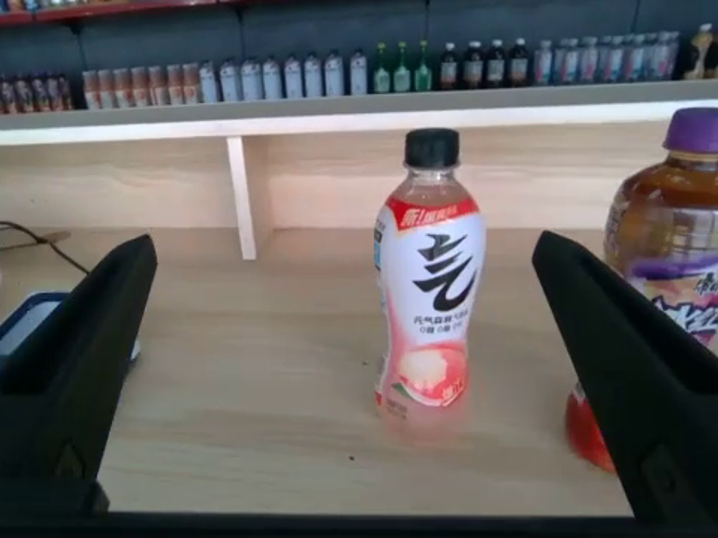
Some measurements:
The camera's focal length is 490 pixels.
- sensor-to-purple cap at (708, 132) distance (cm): 23.2
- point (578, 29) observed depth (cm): 198.7
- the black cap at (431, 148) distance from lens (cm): 25.0
